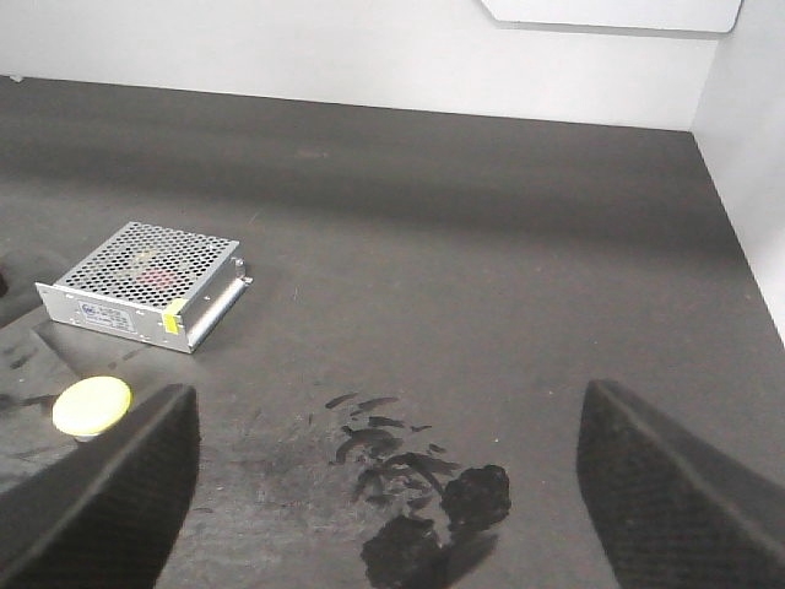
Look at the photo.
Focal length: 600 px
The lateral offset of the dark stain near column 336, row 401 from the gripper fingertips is 3.6 cm left.
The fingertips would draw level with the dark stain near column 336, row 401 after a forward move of 26.5 cm.
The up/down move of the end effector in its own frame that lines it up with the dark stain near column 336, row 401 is 16.6 cm down.
